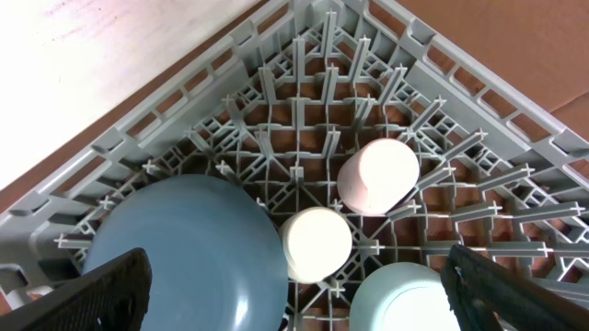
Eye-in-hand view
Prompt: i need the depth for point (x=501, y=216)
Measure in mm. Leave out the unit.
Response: 348

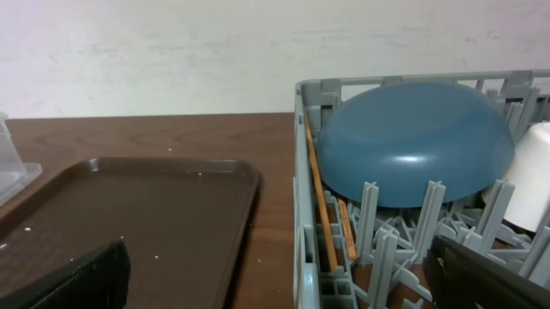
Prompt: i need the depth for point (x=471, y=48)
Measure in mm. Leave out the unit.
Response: 529

